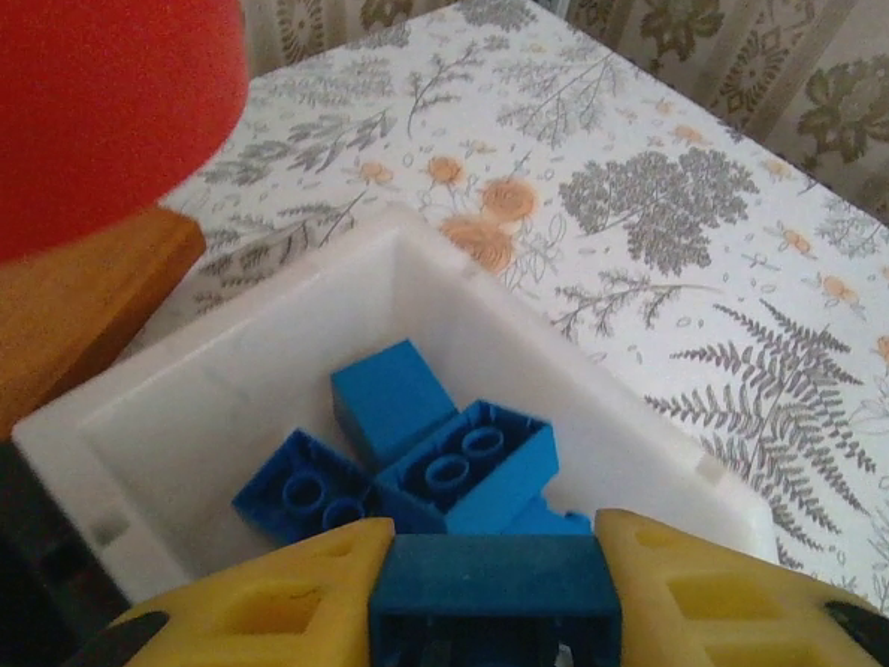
Query: Suppose a light puff of air blows the red ornament at x=105, y=93 slightly toward the camera's left. Do the red ornament at x=105, y=93 and the blue brick at x=501, y=607 end up closer together or further apart?
Result: Further apart.
Query: If my eyes are on the blue brick at x=501, y=607 and I'm where the camera is, should I glance left or right to spot the red ornament at x=105, y=93?
Result: Left.
